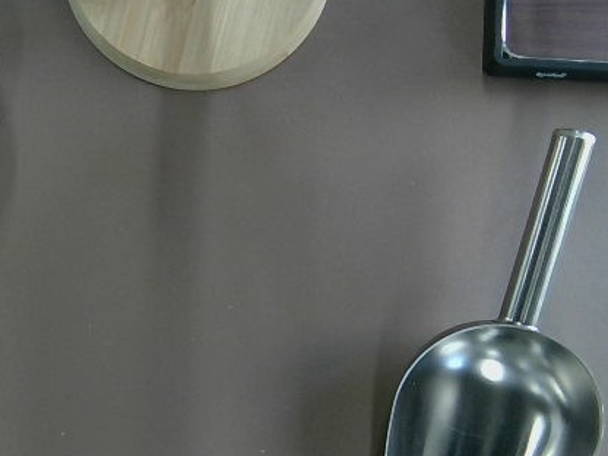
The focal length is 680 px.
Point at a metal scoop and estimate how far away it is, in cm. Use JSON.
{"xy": [494, 421], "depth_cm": 33.2}
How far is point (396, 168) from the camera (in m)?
0.367
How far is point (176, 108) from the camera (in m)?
0.372
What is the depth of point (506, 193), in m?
0.366
